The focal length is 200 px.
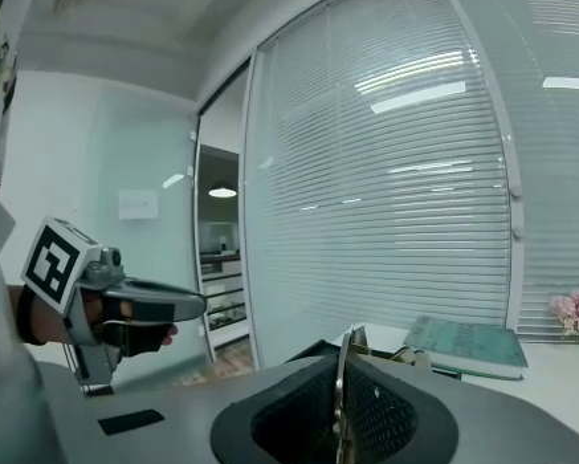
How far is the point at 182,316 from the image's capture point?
0.197m

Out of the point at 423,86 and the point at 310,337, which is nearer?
the point at 423,86

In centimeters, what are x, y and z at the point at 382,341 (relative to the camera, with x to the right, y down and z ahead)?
(22.1, 27.2, 41.2)

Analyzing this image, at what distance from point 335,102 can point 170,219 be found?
1526mm

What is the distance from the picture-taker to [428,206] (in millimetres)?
432

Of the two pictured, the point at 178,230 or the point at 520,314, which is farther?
the point at 178,230

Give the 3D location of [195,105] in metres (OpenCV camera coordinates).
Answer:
(-0.962, -1.238, 1.824)

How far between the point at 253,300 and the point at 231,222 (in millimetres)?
1475

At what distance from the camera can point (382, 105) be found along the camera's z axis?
53.4 cm

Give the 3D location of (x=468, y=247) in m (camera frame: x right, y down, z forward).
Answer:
(0.418, 0.026, 0.353)

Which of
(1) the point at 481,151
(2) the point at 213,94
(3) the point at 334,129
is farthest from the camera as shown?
(2) the point at 213,94

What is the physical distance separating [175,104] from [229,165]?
0.900 meters

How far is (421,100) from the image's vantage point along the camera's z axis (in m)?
0.441

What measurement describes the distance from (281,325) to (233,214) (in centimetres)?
175.6

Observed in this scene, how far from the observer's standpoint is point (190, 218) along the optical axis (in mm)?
1754

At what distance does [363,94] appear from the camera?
0.584 metres

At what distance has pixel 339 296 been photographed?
0.625 metres

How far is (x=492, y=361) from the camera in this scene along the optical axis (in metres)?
0.184

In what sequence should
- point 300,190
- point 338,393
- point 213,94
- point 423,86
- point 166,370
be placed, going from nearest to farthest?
point 338,393 → point 423,86 → point 300,190 → point 166,370 → point 213,94

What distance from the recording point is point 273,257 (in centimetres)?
88.6

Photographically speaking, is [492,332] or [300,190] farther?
[300,190]

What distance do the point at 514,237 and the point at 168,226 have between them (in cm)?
199.4

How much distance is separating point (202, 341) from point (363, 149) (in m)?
1.933
